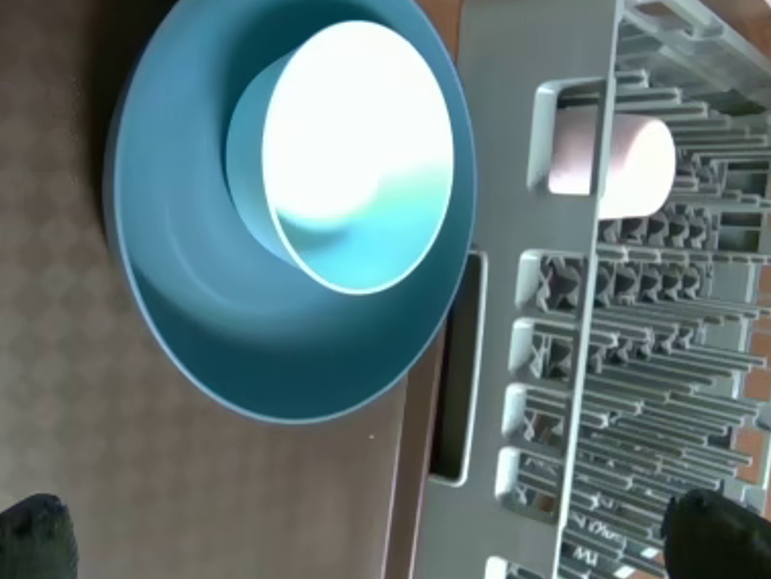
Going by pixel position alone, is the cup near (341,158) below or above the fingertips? Above.
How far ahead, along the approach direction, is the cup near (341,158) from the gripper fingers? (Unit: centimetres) Roughly 27.2cm.
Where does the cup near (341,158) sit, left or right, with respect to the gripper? Left.
